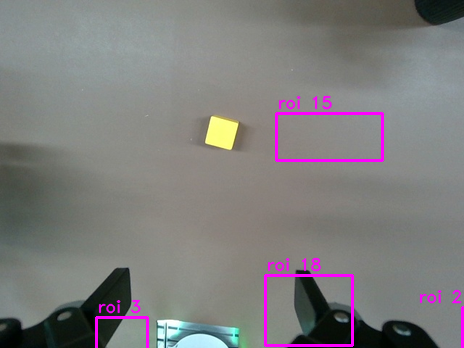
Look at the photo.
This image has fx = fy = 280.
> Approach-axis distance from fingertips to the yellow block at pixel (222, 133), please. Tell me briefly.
13.6 in in the pointing direction.
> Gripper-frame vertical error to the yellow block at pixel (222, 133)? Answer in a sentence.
Go 3.7 in up.
